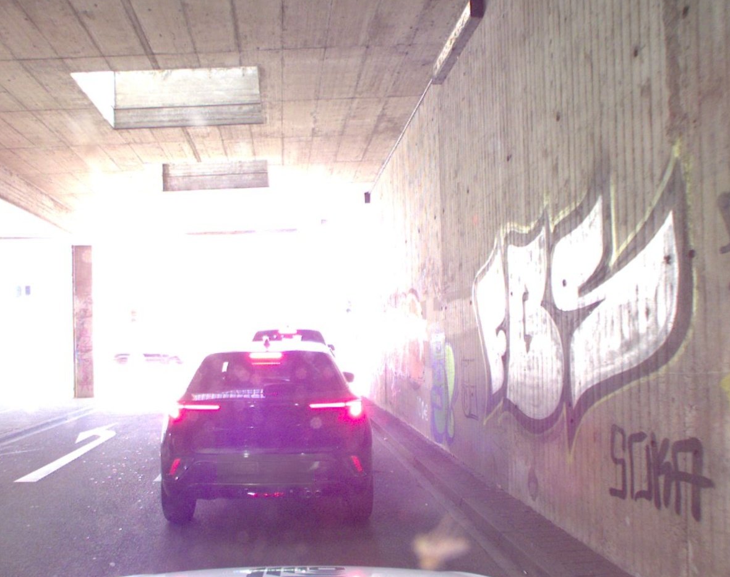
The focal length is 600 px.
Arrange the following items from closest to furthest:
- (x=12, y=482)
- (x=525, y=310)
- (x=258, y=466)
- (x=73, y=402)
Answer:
(x=258, y=466)
(x=525, y=310)
(x=12, y=482)
(x=73, y=402)

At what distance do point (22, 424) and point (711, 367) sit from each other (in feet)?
34.2

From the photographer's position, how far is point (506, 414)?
5754 millimetres

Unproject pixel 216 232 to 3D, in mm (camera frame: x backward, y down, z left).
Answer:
(-17782, -1633, 4587)

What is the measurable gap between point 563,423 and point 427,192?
4.76 meters

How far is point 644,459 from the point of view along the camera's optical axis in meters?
3.63

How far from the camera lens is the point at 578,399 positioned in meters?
4.40

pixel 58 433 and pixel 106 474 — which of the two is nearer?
pixel 106 474

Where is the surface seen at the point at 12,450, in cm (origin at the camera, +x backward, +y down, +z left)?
(-791, 230, 511)

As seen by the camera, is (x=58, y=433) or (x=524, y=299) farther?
(x=58, y=433)

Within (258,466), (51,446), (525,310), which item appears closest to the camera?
(258,466)

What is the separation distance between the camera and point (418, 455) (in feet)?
24.4

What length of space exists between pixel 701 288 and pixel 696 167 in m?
0.60

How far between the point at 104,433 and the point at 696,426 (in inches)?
350

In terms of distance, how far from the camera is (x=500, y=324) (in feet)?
19.1

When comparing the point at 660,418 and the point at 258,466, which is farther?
the point at 258,466

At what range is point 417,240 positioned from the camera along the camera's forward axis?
30.7 feet

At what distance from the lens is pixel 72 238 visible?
1410cm

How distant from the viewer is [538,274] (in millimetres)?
5086

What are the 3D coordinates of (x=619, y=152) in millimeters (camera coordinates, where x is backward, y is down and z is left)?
(-3952, -795, -1495)

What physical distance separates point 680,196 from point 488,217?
2.90 meters

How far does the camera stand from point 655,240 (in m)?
3.57

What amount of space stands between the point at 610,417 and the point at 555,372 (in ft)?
2.61
